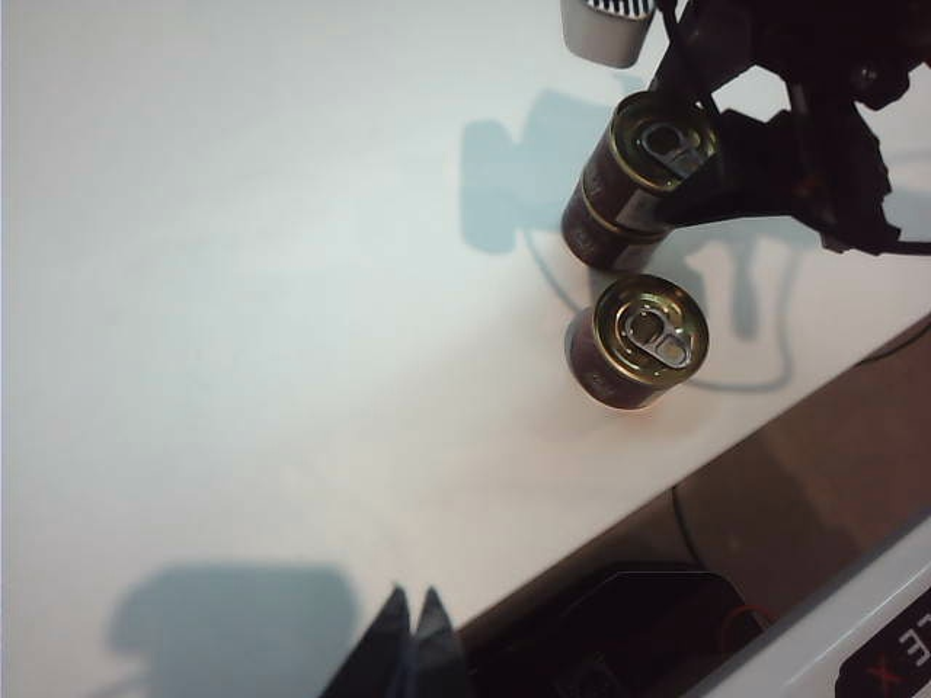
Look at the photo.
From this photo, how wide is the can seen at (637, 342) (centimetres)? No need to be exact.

About 6 centimetres, judging by the image.

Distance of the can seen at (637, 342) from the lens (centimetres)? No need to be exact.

Maybe 29 centimetres.

